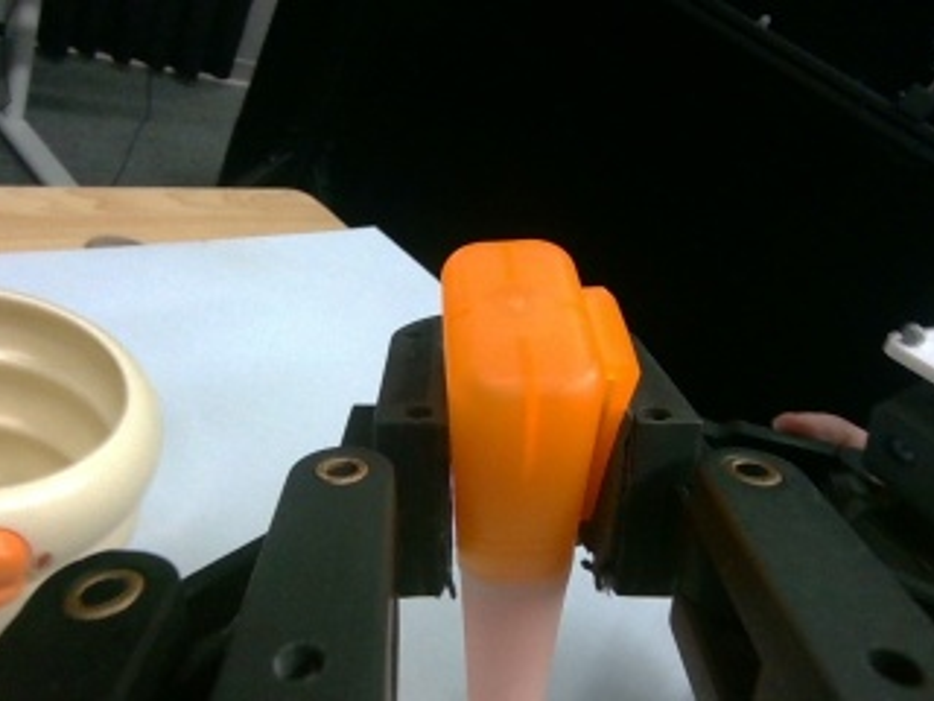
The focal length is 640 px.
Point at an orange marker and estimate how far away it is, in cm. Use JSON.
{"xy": [532, 424], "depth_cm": 7.6}
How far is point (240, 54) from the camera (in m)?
2.504
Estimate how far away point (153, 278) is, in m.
0.404
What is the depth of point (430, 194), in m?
1.356
